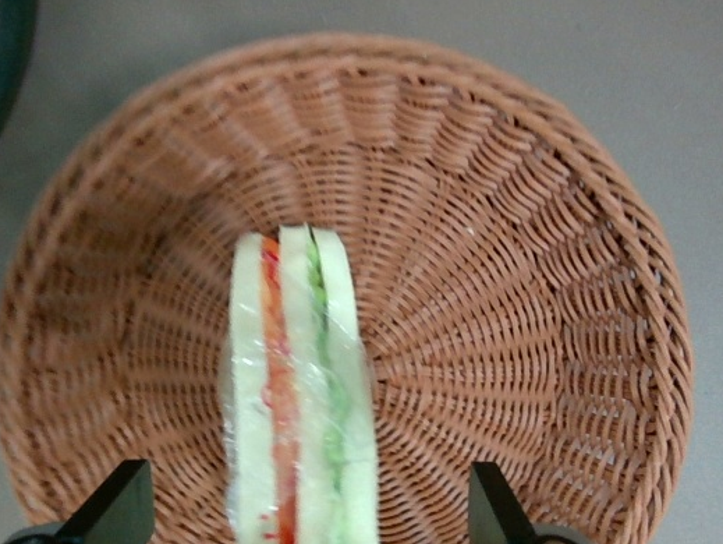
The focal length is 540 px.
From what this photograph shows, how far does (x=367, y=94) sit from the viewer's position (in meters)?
0.228

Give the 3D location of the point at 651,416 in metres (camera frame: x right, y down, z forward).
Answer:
(0.124, 0.062, 0.229)

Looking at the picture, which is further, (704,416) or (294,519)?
(704,416)

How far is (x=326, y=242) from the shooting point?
0.239 meters

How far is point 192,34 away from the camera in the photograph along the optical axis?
0.265 metres

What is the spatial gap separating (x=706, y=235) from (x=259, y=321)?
228mm

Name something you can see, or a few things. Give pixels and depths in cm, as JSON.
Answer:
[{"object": "sandwich", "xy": [294, 427], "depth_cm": 18.4}]

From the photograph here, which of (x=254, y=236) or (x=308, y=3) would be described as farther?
(x=308, y=3)

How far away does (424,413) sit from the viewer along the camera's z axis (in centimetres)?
26.5

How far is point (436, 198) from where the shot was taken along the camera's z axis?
260 mm

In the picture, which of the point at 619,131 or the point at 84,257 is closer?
the point at 84,257

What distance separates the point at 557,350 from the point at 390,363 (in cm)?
8.2

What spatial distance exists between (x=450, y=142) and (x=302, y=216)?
75 millimetres

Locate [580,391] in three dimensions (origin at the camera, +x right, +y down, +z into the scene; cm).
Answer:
(10.6, 5.8, 26.0)

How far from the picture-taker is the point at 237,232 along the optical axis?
0.259 metres

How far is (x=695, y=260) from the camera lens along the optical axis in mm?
277

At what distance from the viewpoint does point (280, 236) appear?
238mm

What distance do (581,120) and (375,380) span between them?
0.163 metres
